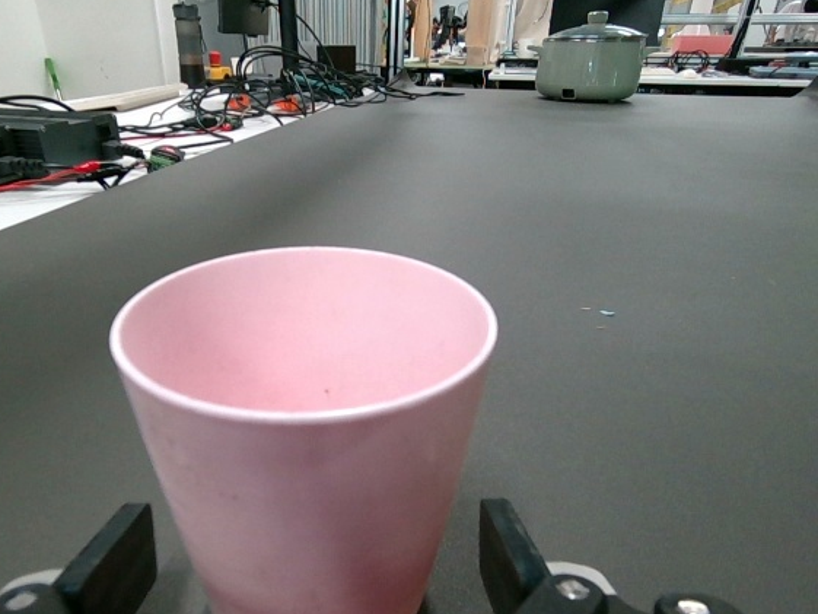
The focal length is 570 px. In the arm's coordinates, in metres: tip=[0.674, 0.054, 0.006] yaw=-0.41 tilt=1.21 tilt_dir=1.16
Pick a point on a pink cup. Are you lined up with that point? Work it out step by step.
Pink cup: at (304, 384)
Going straight down, the gripper lands at: (321, 542)
Gap right in the picture ≈ -0.003 m
Gap up in the picture ≈ 0.010 m
Picture right, in the arm's axes = (cos(yaw), sin(yaw)) = (cos(-0.41), sin(-0.41)) = (0.917, -0.399)
Picture up, in the arm's axes = (-sin(yaw), cos(yaw)) = (0.399, 0.917)
Move = gap right × picture right + gap up × picture up = -0.003 × (0.917, -0.399) + 0.010 × (0.399, 0.917) = (0.001, 0.010) m
Goal = tip + move = (0.674, 0.054) + (0.001, 0.010) = (0.675, 0.064) m
Length of the move = √(0.001² + 0.010²) = 0.010 m
Lined up (within 0.02 m)? 0.010 < 0.02, so yes
